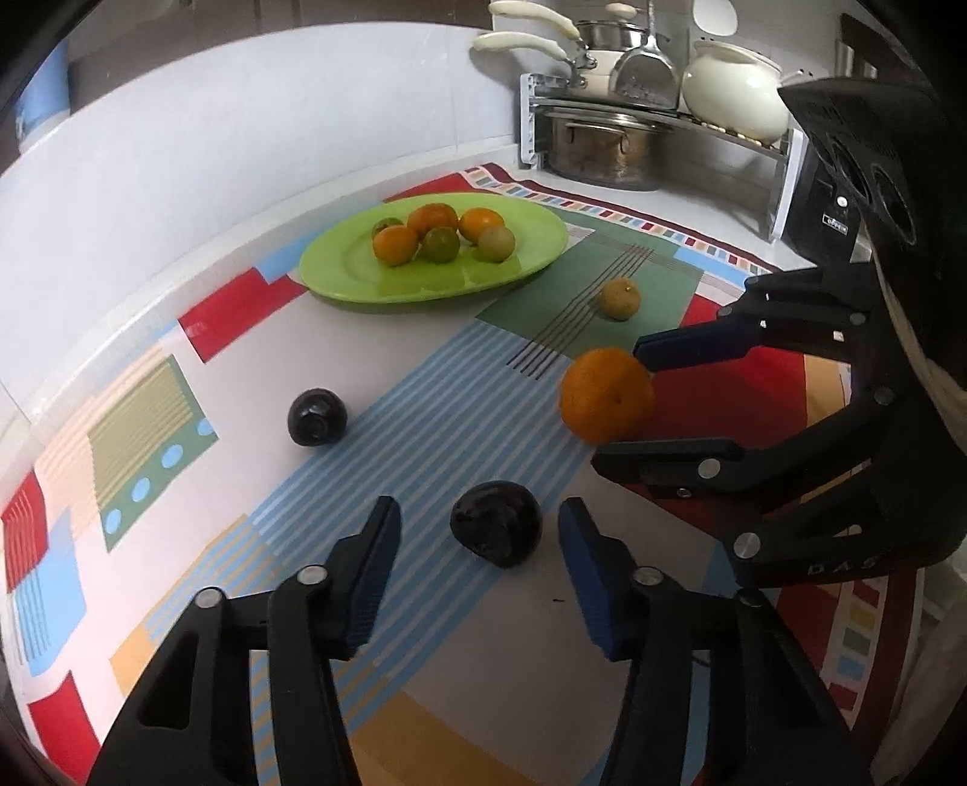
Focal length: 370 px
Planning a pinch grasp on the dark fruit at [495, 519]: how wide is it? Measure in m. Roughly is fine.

0.03 metres

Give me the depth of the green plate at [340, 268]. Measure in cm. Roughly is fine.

26 centimetres

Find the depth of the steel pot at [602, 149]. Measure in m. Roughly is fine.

0.39 metres

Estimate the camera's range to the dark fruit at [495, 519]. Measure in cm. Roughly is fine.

11 centimetres

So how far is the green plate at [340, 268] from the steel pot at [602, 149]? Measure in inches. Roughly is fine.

15 inches

